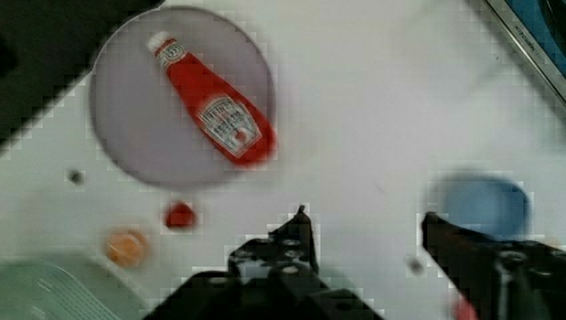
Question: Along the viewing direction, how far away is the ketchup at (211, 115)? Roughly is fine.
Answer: The ketchup at (211, 115) sits about 0.52 m away.

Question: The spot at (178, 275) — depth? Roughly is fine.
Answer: It's about 0.55 m away.

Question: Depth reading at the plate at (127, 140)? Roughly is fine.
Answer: 0.55 m or so.

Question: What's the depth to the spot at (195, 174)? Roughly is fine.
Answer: Around 0.56 m.

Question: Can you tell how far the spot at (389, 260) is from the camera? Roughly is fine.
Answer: 0.56 m or so.

